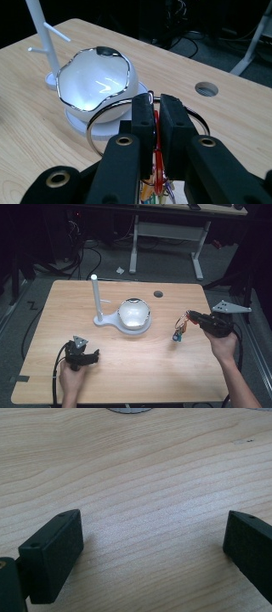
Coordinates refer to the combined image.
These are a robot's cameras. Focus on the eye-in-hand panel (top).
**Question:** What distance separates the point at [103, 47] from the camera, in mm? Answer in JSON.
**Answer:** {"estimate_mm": 331}

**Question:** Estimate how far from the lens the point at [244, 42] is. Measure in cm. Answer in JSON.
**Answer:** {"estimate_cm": 182.3}

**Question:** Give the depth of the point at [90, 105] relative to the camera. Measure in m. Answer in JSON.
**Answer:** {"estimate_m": 0.304}

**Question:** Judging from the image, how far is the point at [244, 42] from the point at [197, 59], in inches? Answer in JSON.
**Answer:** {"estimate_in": 21.6}

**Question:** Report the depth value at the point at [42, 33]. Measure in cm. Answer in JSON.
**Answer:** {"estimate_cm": 36.9}

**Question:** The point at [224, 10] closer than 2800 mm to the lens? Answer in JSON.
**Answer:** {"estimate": true}

